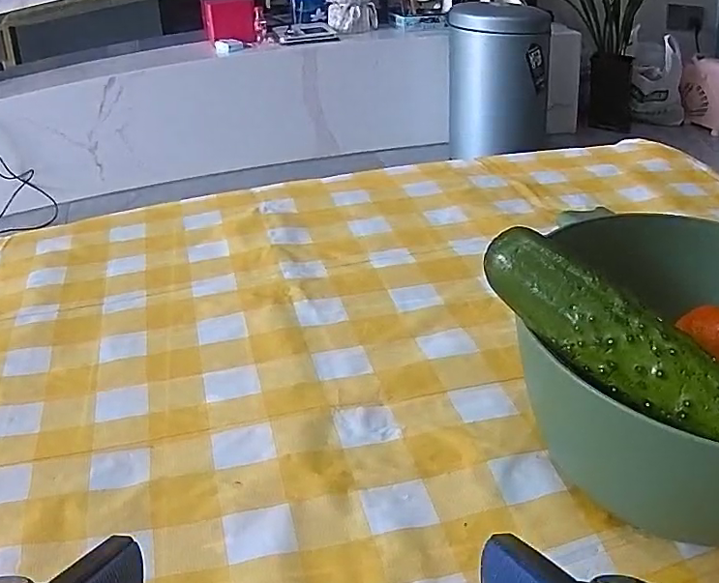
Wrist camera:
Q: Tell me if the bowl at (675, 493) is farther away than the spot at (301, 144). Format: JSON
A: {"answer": false}
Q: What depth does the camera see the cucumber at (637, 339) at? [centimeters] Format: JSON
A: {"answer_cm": 25.2}
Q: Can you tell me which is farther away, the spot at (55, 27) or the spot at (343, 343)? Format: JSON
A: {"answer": "spot at (55, 27)"}
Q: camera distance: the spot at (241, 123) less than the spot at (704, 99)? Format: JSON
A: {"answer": true}
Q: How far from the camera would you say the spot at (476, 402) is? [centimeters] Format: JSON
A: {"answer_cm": 37.3}
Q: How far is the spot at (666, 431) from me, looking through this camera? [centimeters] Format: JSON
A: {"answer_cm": 23.0}
